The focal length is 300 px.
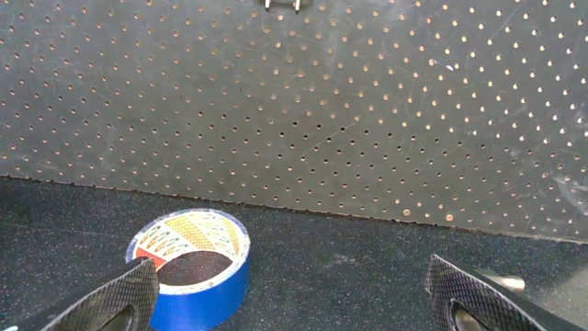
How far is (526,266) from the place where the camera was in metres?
0.316

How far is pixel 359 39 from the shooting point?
29.4 cm

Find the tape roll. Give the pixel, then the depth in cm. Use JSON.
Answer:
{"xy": [191, 265], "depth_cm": 27.9}

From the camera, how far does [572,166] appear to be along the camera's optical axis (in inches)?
12.98

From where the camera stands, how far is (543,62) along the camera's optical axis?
0.296m

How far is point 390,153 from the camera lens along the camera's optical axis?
13.08 inches

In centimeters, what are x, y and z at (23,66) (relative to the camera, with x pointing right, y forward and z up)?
(-28.6, 31.8, 10.8)

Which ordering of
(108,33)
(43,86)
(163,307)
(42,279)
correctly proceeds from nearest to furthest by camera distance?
(163,307)
(42,279)
(108,33)
(43,86)

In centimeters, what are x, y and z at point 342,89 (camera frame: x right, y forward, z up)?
(5.1, 31.1, 8.1)

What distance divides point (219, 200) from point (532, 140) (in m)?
0.357

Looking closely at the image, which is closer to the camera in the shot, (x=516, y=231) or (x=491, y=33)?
(x=491, y=33)

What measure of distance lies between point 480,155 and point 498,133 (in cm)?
2.9

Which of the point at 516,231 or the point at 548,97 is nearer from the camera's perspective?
the point at 548,97

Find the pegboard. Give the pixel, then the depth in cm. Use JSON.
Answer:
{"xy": [368, 109], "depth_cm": 31.7}

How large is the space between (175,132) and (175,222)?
0.118 m

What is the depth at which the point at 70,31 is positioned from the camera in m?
0.302

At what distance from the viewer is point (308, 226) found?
340 millimetres

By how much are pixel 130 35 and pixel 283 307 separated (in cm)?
29.8

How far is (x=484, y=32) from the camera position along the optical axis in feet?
0.945
